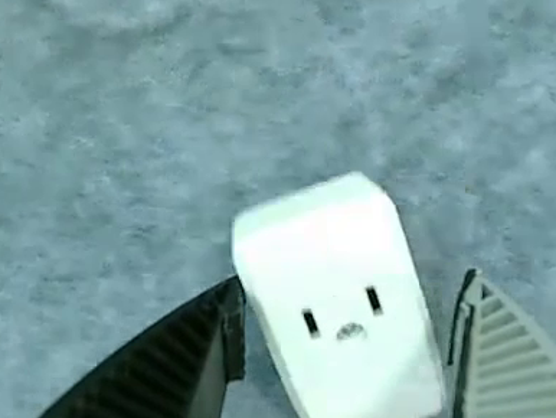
Prompt: Farther one, the white outlet socket seen at <339, 299> or point <0, 306>?
Response: Point <0, 306>.

Prompt: How far does point <409, 48> lie from the point of view of this shot? Round it.
Response: 0.12 metres.

Prompt: Please tell me the depth of point <546, 250> as seen from the camera. Round it.
Response: 0.13 metres.

Prompt: Judging from the image, how far is point <270, 64> from point <346, 225>? Round it.
Response: 0.03 metres.

